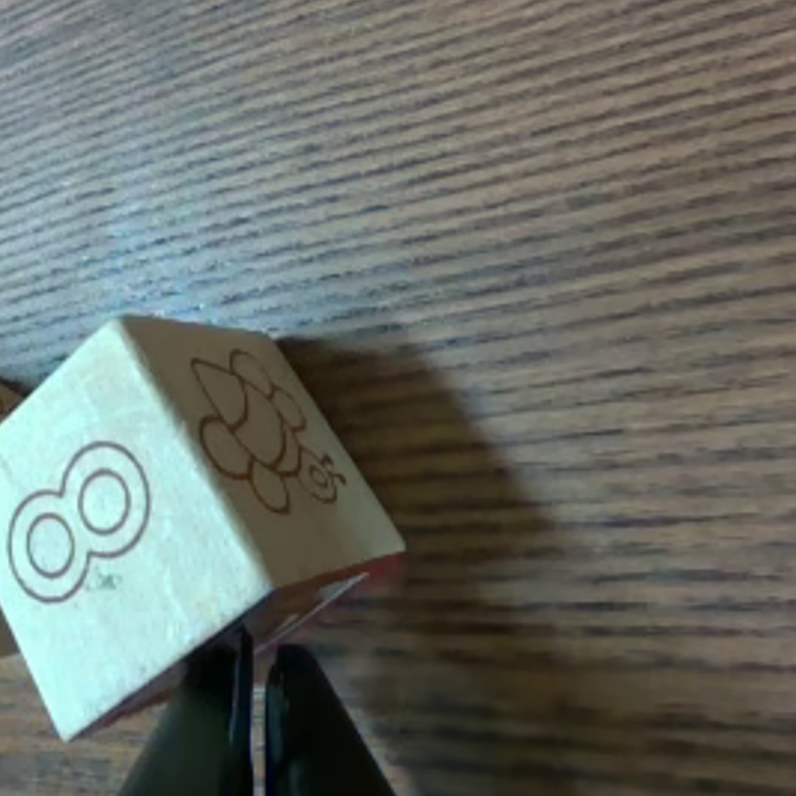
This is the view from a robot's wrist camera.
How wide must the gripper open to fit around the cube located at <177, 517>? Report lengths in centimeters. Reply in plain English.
The width of the cube located at <177, 517> is 3.8 cm.
